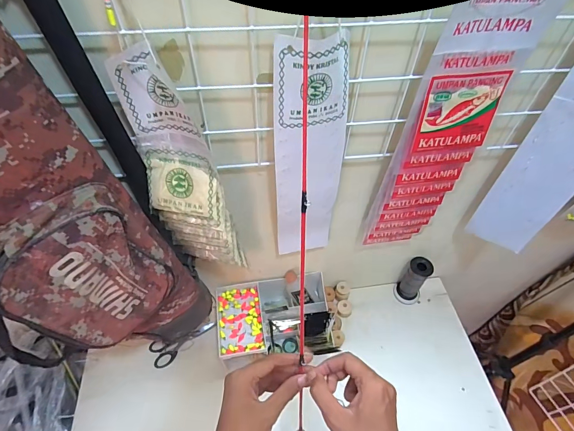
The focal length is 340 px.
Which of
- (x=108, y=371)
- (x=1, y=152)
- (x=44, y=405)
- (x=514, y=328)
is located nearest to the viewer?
(x=1, y=152)

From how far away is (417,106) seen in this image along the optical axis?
40.8 centimetres

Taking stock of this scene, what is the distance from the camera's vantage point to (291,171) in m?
0.456

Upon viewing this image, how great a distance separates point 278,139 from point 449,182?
27.8 centimetres

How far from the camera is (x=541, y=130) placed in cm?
46.4

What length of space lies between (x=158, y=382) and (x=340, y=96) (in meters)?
0.649

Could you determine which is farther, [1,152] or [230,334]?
[230,334]

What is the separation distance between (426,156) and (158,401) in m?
0.667

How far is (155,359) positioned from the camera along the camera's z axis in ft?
2.328

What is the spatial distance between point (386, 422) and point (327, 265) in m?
0.395

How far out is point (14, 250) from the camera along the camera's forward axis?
0.322 metres

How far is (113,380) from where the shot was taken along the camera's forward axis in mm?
683

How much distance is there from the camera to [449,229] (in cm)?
68.0

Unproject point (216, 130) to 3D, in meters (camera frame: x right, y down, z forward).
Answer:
(-0.086, -0.105, 0.418)

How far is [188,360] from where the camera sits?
2.346 feet

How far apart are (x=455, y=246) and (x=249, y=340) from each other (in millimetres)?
475

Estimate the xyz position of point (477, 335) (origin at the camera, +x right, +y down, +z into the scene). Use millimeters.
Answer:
(680, 427, 1214)

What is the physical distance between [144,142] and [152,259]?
0.152 metres

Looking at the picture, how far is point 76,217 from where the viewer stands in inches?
13.16

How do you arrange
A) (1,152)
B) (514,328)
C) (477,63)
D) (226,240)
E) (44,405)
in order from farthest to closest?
1. (514,328)
2. (44,405)
3. (226,240)
4. (477,63)
5. (1,152)

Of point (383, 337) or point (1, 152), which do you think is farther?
point (383, 337)

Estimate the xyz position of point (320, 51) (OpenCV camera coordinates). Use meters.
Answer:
(0.033, -0.160, 0.331)

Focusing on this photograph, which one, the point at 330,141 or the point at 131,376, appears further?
the point at 131,376
